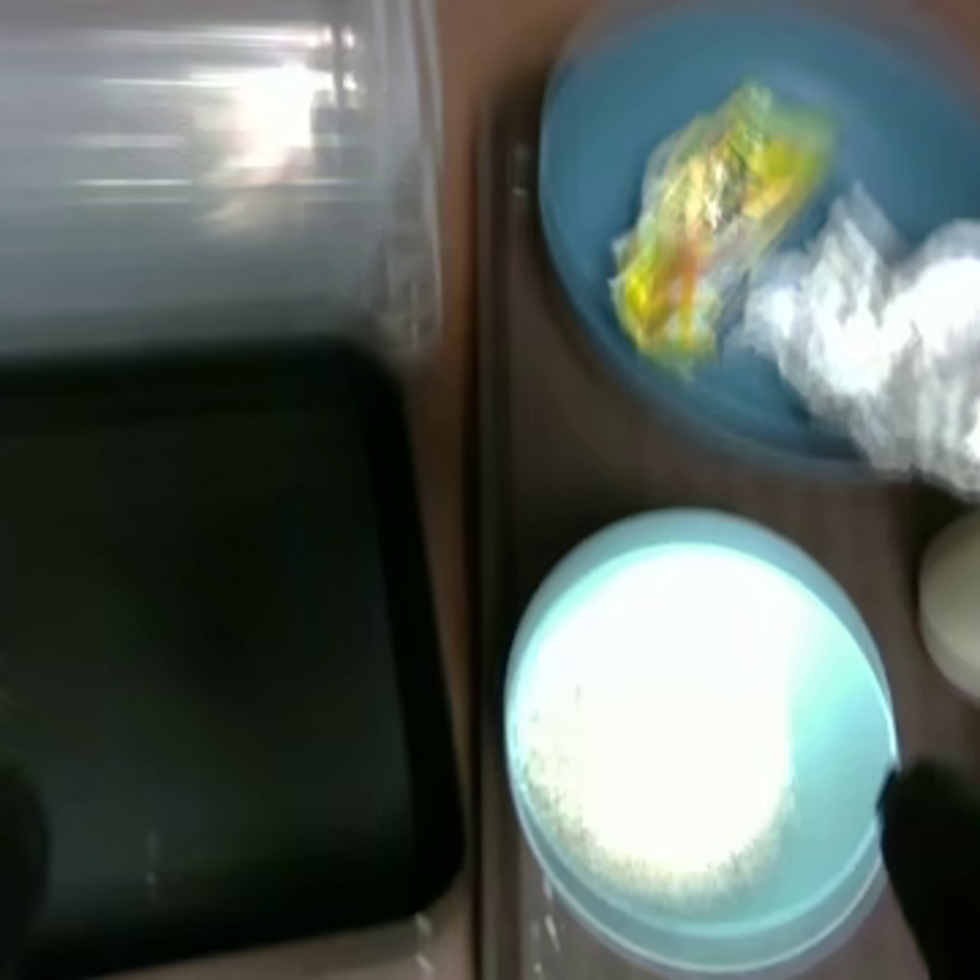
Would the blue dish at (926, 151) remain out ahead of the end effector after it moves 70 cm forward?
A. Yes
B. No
B.
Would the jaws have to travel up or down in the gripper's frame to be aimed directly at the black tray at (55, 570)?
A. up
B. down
B.
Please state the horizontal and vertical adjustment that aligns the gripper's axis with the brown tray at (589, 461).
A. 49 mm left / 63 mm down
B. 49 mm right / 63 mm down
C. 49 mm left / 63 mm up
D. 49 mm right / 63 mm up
B.
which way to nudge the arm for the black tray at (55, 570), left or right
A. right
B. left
B.
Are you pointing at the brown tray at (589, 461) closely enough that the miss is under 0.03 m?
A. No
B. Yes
A.
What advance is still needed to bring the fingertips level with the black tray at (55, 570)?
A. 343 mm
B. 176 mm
B.
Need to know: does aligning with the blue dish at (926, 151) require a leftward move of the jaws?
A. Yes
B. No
B.
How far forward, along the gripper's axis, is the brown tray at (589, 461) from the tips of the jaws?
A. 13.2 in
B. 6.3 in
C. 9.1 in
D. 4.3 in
C.
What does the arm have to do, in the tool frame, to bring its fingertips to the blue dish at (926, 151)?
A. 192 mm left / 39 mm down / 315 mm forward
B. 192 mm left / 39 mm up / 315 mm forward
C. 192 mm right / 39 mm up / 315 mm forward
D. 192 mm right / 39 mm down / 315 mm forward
C.
